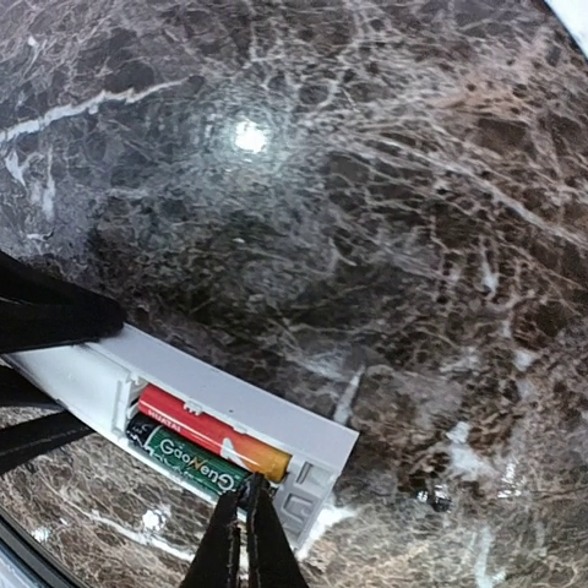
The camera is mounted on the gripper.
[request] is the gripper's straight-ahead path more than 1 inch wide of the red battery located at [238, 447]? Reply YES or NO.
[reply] NO
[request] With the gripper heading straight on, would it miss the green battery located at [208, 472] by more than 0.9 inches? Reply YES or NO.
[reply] NO
